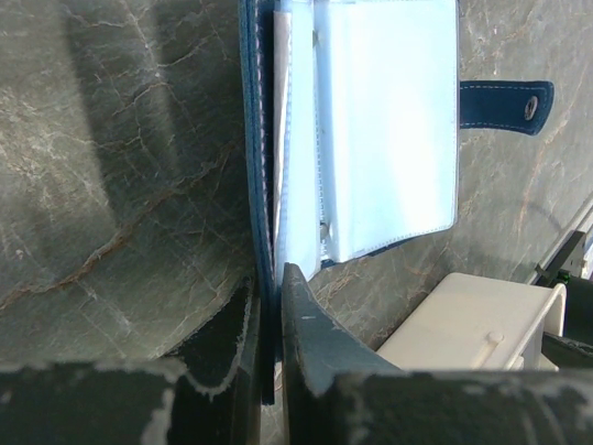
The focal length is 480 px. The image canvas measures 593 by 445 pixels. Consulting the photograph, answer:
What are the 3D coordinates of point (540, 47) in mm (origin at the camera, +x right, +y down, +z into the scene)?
(171, -123, 337)

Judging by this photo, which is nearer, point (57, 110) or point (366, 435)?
point (366, 435)

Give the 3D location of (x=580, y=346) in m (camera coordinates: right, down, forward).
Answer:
(0.149, 0.065, 0.255)

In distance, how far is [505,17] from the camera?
28.3 cm

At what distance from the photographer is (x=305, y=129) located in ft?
0.449

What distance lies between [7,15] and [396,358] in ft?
0.682

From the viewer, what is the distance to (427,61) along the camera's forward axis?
0.167 m

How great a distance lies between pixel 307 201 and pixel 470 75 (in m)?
0.168

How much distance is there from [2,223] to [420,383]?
0.105 meters

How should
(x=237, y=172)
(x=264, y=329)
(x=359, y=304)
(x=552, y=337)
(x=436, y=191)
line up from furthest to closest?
1. (x=552, y=337)
2. (x=359, y=304)
3. (x=436, y=191)
4. (x=237, y=172)
5. (x=264, y=329)

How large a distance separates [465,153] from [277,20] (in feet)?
0.643

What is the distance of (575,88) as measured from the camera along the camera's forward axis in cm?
42.1

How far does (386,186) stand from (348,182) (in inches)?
0.71

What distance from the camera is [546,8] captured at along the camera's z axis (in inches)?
12.95

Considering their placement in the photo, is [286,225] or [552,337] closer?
[286,225]

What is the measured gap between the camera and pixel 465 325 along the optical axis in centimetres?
24.7

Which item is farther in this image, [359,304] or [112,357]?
[359,304]

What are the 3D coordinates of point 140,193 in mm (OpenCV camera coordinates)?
(-43, -8, 130)

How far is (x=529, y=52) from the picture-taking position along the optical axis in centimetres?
32.2

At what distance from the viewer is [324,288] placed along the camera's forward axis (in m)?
0.201

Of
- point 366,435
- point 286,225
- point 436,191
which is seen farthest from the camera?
point 436,191

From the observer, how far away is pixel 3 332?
0.110m

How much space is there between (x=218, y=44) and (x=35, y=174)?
2.50 inches
